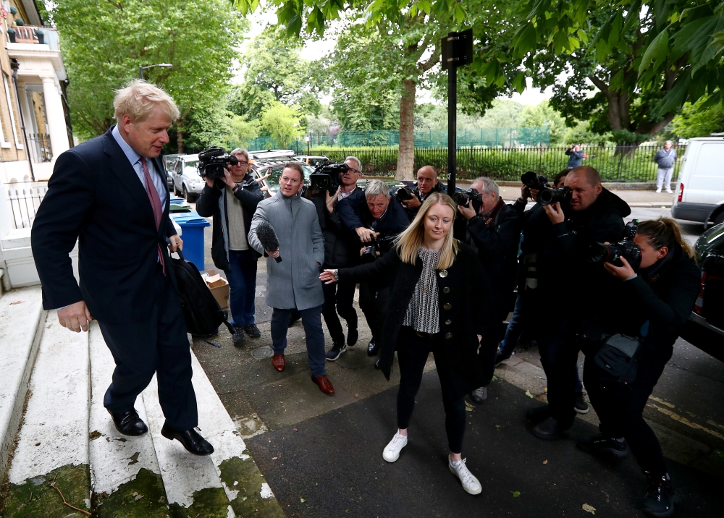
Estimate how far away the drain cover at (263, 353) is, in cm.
466.8
